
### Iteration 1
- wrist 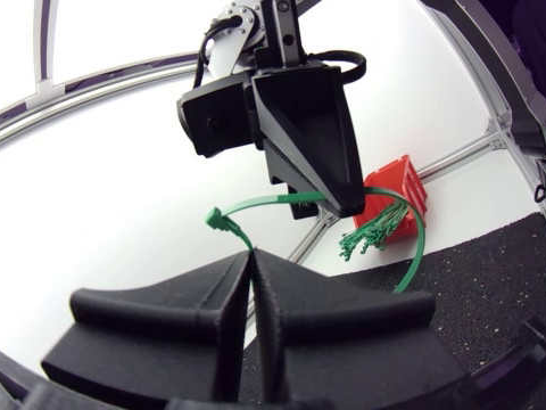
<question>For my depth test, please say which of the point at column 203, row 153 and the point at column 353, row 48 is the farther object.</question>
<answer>The point at column 353, row 48</answer>
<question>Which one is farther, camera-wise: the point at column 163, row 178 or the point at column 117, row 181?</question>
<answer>The point at column 163, row 178</answer>

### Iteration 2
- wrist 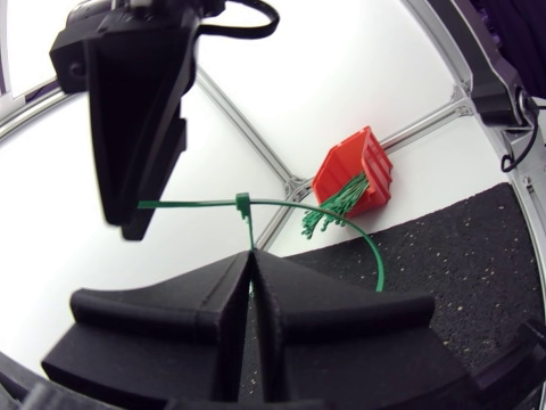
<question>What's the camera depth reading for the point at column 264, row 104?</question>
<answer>85.5 cm</answer>
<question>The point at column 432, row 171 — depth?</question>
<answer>48.6 cm</answer>
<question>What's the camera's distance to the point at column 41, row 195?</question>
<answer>44.5 cm</answer>
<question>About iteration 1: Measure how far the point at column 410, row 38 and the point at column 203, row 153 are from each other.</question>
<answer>69.8 cm</answer>

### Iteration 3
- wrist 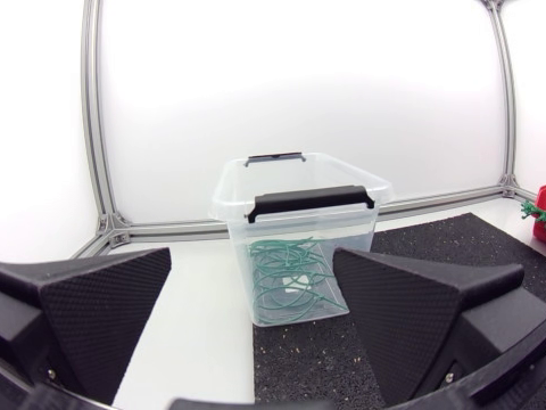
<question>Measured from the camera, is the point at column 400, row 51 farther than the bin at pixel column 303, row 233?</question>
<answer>Yes</answer>
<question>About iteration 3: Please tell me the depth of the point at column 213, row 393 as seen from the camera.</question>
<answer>21.5 cm</answer>
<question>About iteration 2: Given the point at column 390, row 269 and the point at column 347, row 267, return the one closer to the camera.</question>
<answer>The point at column 390, row 269</answer>
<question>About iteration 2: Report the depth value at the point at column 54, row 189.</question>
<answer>47.4 cm</answer>
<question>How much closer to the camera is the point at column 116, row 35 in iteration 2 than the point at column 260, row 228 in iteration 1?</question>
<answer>73.2 cm</answer>
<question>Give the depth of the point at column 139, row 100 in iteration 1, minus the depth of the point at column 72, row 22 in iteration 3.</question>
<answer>31.2 cm</answer>
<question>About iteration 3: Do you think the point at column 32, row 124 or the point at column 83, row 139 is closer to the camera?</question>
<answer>The point at column 32, row 124</answer>
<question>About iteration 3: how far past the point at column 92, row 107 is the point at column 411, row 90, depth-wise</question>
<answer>10.0 cm</answer>
